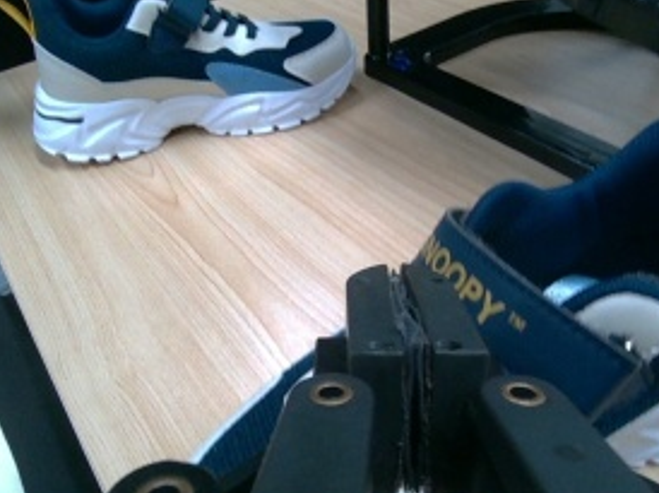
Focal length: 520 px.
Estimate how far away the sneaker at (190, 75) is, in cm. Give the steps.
True span ≈ 19.8 cm
Endpoints: (39, 75), (349, 75)
Span in pixels = 349 - 39 = 310 px
Distance = focal length · true span / span in pixels = 520 · 19.8 / 310 = 33.2 cm
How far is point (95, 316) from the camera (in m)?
0.258
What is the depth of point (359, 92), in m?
0.390
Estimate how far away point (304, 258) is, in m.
0.274
